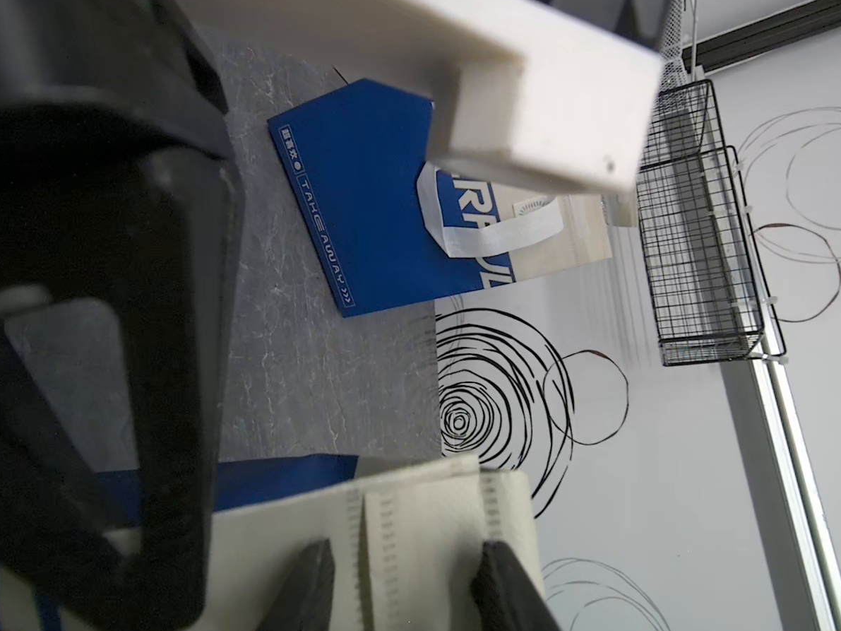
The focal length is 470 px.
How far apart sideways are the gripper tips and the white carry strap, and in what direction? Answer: Right by 8.7 cm.
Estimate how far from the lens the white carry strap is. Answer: 39.1 cm.
